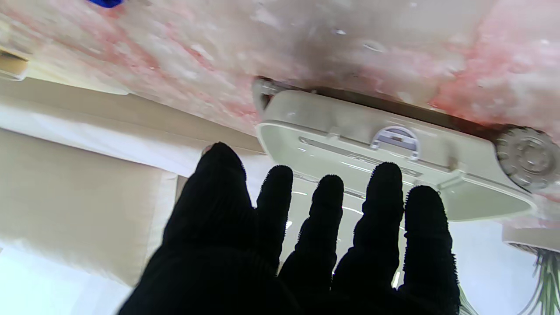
[request] What's the range from the camera to the suitcase at (393, 148) in millimeters? Leave out the unit.
[reply] 201
[request] Find the distance between point (478, 38) and the camera. I need it in millimeters. Leave out the unit.
[reply] 157
[request] I need to know: is point (187, 217) over 30mm from the camera? Yes or no?
[reply] yes
[request] What distance is point (321, 55) from the camera at in millimeters? Leave out the unit.
[reply] 222
